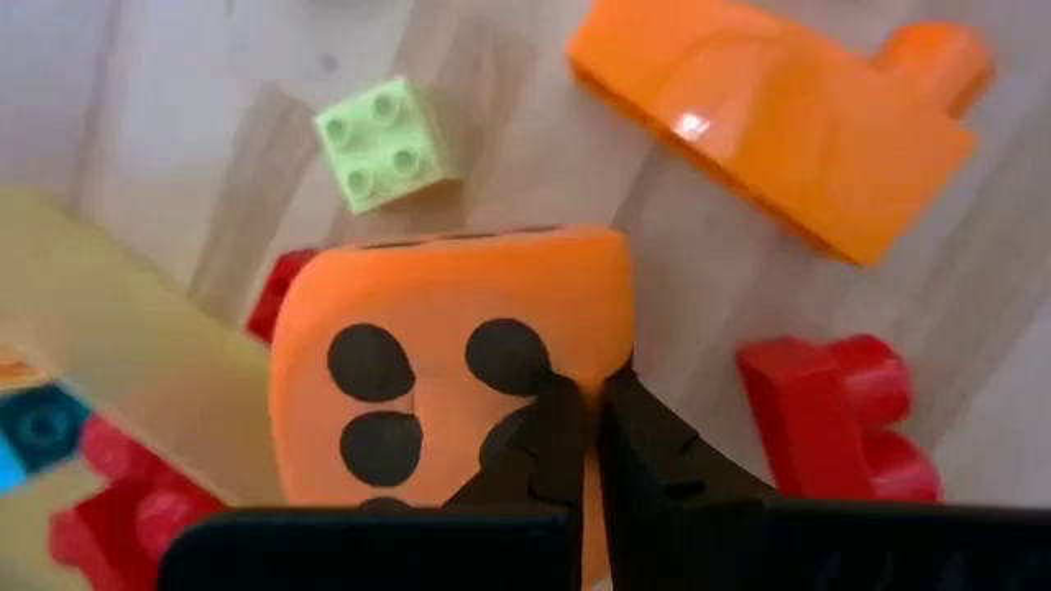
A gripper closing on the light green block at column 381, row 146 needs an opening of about 35 mm.
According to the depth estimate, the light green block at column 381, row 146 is 154 mm from the camera.
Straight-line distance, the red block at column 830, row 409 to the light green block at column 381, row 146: 142 mm.
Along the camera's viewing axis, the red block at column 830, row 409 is 137 mm out.
